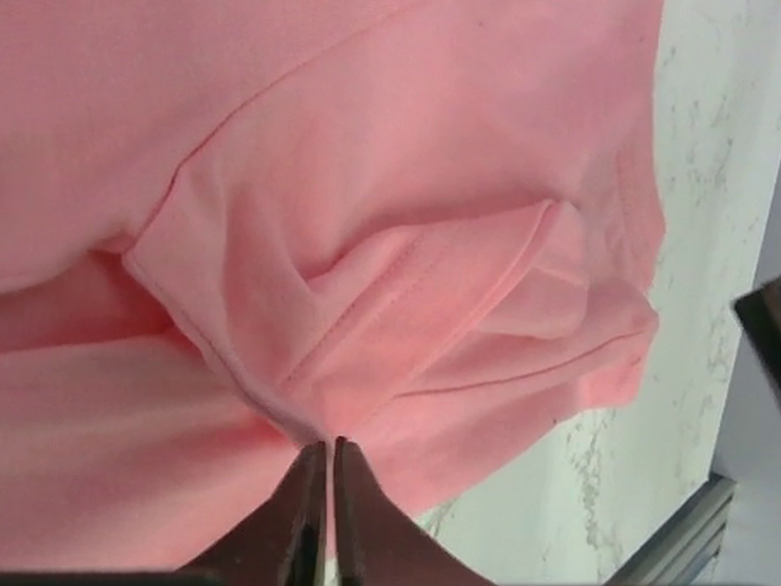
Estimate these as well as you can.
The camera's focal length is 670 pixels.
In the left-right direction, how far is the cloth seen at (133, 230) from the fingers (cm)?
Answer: Close to 3.7 cm to the left.
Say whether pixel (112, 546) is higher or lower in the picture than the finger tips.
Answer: Pixel (112, 546) is lower in the picture.
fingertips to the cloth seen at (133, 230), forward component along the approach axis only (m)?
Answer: Roughly 0.022 m ahead of the tips.
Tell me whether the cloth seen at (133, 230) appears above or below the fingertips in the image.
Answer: In the image, the cloth seen at (133, 230) is above the fingertips.
